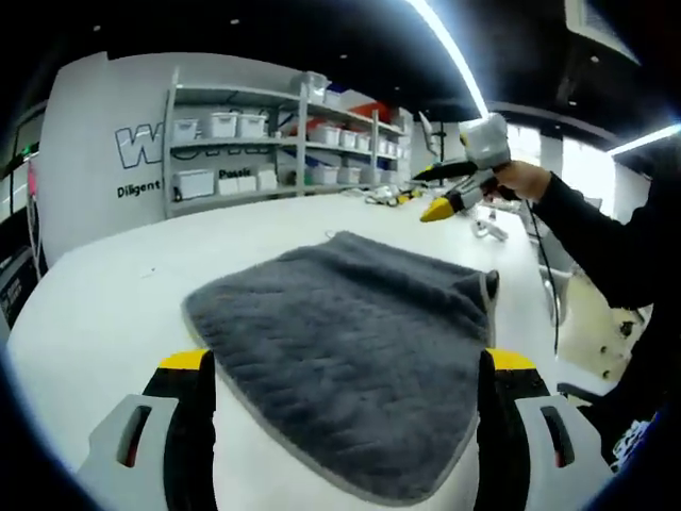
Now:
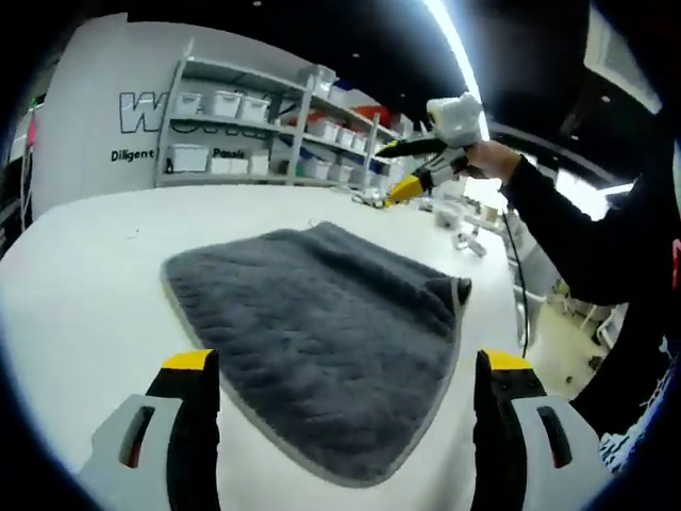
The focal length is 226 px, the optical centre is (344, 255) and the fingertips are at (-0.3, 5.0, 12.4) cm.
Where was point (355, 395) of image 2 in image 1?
[391, 421]
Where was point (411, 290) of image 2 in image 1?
[440, 295]
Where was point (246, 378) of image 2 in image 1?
[284, 415]
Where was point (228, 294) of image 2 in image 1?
[251, 327]
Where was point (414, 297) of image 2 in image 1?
[444, 302]
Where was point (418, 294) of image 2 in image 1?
[448, 298]
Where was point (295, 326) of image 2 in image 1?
[324, 353]
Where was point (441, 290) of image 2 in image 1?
[470, 289]
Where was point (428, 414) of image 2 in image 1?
[468, 426]
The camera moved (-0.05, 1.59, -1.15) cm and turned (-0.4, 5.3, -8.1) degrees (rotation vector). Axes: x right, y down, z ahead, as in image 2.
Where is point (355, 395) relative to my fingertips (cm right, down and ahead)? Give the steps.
In image 1: (391, 421)
Lens distortion: too large to triangulate
Depth by eye ≈ 13.9 cm
Right of the camera ≈ 0.8 cm
Down from the camera ≈ 10.1 cm
Offset = (right, down, depth) - fingertips = (0.8, 10.1, 13.9) - (-0.3, 5.0, 12.4) = (1.1, 5.1, 1.5) cm
Would closing now pinch that exact spot? no
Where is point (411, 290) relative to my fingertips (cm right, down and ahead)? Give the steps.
In image 1: (440, 295)
Lens distortion: too large to triangulate
Depth by eye ≈ 26.7 cm
Right of the camera ≈ 8.2 cm
Down from the camera ≈ 4.3 cm
Offset = (right, down, depth) - fingertips = (8.2, 4.3, 26.7) - (-0.3, 5.0, 12.4) = (8.5, -0.7, 14.3) cm
Would closing now pinch that exact spot? no
